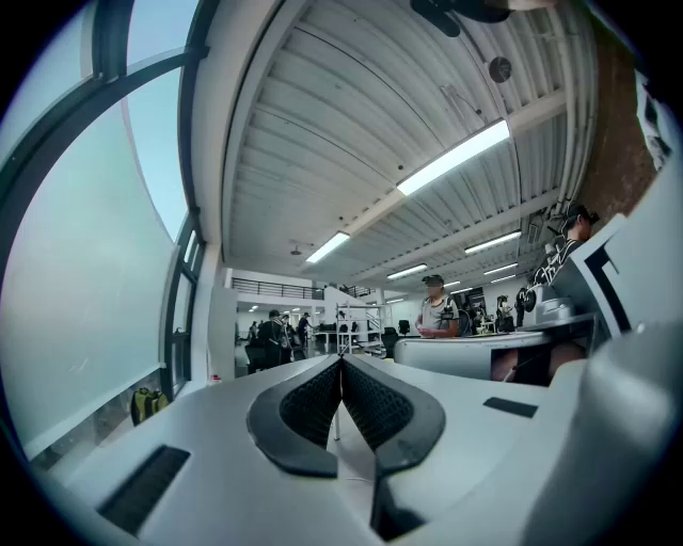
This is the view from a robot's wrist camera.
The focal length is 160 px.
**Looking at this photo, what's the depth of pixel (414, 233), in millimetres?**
Looks like 2867 mm.

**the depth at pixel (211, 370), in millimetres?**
Approximately 1787 mm.

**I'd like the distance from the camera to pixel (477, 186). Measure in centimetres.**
165.0 cm.

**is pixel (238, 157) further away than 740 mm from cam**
yep

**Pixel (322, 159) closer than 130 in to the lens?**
yep

